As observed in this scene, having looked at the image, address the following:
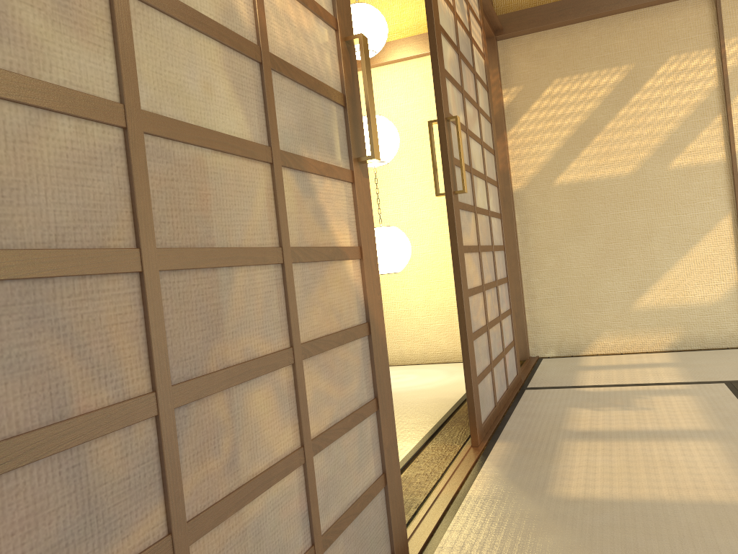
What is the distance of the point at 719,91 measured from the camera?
4.02 metres

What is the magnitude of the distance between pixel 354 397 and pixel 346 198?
0.45m

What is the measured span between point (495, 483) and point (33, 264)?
1.72 m

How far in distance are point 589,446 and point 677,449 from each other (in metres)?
0.29

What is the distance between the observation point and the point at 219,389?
93 cm

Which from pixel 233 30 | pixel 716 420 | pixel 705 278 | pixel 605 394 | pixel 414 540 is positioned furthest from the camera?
pixel 705 278

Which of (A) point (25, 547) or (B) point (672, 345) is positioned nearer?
(A) point (25, 547)

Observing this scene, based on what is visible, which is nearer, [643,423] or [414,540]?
[414,540]

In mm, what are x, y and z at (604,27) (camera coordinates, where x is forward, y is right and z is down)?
(4231, 1558, -1649)

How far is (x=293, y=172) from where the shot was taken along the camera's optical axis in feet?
4.04

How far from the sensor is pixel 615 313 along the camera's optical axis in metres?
4.29

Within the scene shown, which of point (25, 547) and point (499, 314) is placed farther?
point (499, 314)

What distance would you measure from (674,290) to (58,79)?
4.17 m

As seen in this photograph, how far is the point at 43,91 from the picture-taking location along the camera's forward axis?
68cm

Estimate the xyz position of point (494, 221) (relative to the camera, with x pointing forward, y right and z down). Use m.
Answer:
(3.40, 0.67, -0.30)

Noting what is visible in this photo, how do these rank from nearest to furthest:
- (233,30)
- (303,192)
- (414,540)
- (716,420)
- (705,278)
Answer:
(233,30), (303,192), (414,540), (716,420), (705,278)

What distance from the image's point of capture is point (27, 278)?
641 mm

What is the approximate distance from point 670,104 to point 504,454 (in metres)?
2.89

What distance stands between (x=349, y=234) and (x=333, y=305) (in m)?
0.20

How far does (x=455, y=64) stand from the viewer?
282 centimetres

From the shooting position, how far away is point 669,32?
13.4 feet

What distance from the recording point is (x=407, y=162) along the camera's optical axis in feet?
15.5

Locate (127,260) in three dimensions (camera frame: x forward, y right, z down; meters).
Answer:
(0.78, -0.29, -0.02)
